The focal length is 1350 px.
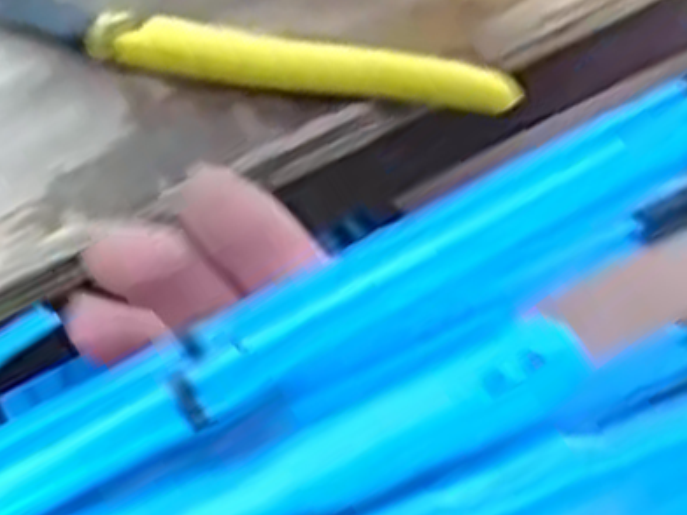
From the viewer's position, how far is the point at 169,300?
0.268 m

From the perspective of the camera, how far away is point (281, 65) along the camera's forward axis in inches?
13.14

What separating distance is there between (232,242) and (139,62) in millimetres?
85

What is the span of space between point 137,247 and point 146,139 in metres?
0.073

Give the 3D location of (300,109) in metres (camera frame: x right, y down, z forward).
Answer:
(-0.011, -0.037, 0.339)

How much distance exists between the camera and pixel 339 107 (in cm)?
33.9

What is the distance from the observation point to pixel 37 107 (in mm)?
335

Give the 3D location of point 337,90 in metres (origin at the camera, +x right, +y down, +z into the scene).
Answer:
(-0.002, -0.041, 0.335)

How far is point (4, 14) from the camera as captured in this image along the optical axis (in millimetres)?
348

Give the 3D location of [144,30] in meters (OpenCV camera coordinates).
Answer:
(-0.049, -0.056, 0.332)

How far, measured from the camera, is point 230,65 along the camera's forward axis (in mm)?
334

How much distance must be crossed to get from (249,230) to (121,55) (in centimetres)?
8.8

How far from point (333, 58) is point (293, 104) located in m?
0.016

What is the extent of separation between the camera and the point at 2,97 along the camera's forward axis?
1.104ft

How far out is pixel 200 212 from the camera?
267 millimetres

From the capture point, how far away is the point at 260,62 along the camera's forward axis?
334mm

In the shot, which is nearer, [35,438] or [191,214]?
[35,438]

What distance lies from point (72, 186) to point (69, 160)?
10mm
